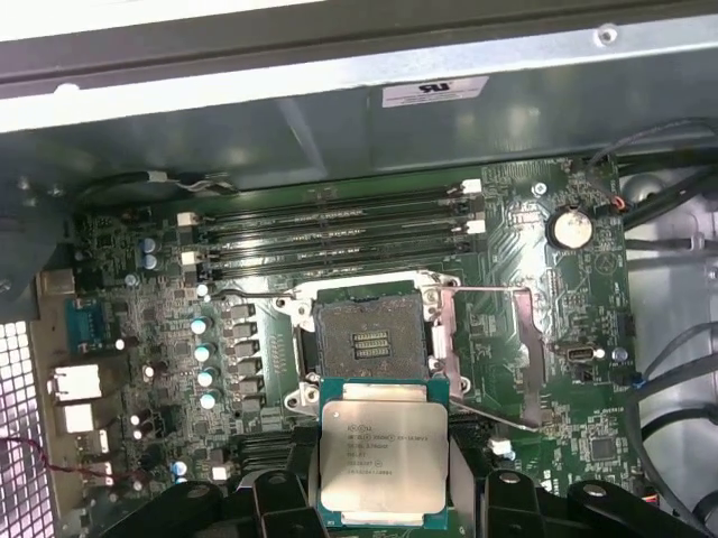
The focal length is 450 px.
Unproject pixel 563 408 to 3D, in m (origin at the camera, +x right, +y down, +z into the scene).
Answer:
(0.114, 0.075, 0.245)

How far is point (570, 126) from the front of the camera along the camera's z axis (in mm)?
186

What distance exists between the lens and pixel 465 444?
0.134 meters

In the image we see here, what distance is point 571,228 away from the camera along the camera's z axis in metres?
0.236

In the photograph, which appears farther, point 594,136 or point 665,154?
point 665,154

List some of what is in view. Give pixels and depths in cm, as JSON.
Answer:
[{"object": "cpu", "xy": [384, 457], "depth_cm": 14.4}, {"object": "open black socket", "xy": [370, 342], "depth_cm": 24.3}]

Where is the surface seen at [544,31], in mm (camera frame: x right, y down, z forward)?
(39, -51, 93)

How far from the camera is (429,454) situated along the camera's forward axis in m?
0.143

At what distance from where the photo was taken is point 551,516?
0.319 feet

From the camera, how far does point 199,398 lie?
0.250 metres

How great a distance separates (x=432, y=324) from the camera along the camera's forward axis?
24.0 cm

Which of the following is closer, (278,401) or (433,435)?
(433,435)

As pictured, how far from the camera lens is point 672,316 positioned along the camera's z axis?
0.837 feet

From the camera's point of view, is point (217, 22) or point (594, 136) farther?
point (594, 136)

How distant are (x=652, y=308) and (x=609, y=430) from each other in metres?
0.075

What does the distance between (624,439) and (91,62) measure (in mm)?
290

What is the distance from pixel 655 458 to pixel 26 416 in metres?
0.337

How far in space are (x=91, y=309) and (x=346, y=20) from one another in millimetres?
226
